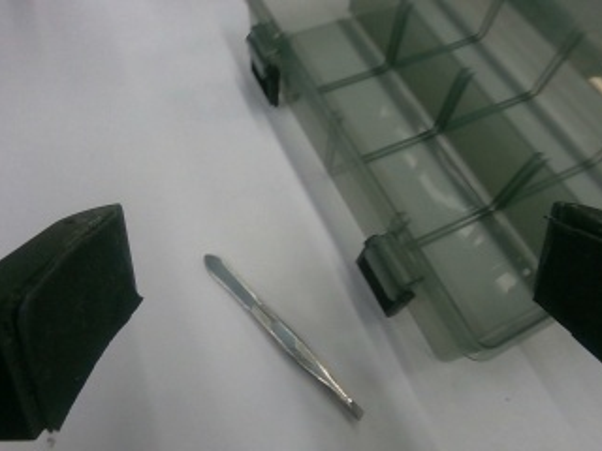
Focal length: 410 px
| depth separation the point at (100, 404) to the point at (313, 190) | 3.9 cm. |
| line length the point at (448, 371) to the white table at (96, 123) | 19.8 cm. |
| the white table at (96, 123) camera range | 20.4 cm. |
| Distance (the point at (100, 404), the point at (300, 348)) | 7.7 cm. |
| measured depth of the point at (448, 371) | 15.8 cm. |
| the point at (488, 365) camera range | 15.9 cm. |
